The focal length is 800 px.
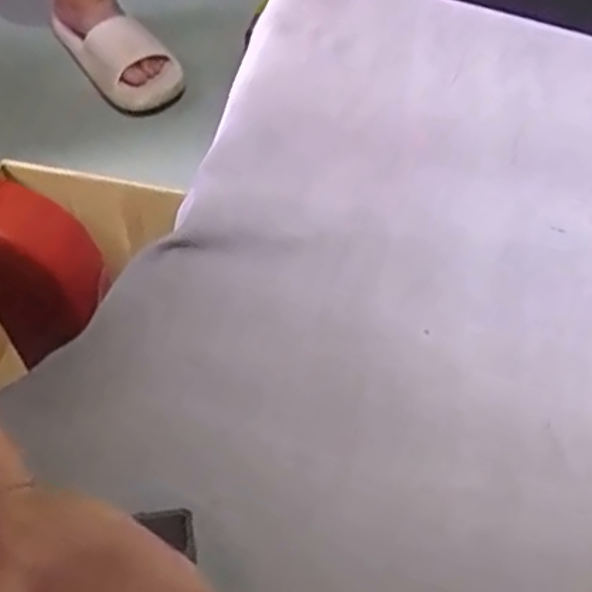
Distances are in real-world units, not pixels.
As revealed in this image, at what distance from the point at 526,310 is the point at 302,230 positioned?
8.8 centimetres

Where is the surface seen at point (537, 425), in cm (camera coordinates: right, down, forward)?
(8.0, 4.3, 26.6)

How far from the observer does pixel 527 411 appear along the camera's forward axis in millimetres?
269

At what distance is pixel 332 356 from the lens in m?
0.281

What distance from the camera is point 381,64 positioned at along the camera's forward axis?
0.367m

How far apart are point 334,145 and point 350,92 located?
3.6 centimetres

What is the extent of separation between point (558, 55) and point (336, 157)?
0.141 meters

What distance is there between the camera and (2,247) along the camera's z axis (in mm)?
349

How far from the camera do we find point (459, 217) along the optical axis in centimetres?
31.9

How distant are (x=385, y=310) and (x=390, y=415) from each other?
0.041 metres

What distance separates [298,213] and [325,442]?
9.3 centimetres

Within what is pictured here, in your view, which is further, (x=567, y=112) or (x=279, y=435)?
(x=567, y=112)

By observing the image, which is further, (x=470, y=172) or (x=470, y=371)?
(x=470, y=172)

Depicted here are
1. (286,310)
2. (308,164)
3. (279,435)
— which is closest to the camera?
(279,435)

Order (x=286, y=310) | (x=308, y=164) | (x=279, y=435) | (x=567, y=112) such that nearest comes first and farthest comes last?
1. (x=279, y=435)
2. (x=286, y=310)
3. (x=308, y=164)
4. (x=567, y=112)

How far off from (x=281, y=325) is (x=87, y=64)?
3.053 ft

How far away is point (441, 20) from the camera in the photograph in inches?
15.42

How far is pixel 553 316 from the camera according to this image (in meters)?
0.291

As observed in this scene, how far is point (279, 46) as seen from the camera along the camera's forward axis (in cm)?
37.8

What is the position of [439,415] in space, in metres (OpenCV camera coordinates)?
(0.048, 0.040, 0.268)

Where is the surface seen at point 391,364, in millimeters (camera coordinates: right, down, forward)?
(33, 24, 280)

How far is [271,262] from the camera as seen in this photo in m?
0.296

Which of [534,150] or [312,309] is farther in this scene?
[534,150]
